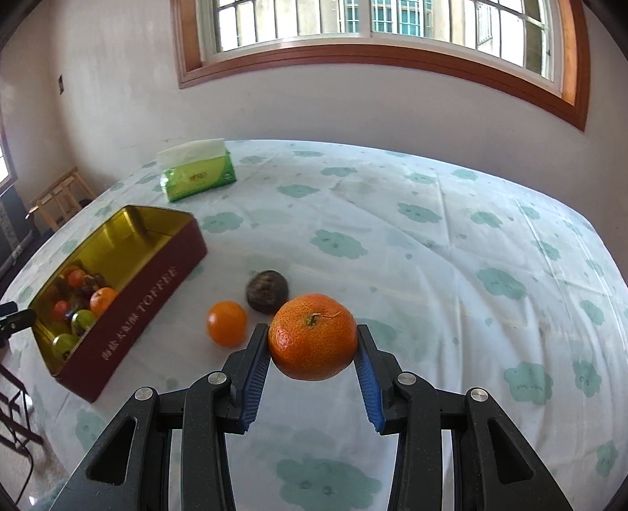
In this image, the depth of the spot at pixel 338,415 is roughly 0.15 meters.
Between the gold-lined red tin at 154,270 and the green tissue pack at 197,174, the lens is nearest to the gold-lined red tin.
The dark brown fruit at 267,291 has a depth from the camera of 0.21 meters.
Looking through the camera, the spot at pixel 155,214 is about 0.29 meters away.
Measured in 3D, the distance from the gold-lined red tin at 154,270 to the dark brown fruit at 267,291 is 0.12 meters.
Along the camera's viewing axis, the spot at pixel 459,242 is 0.28 meters out.
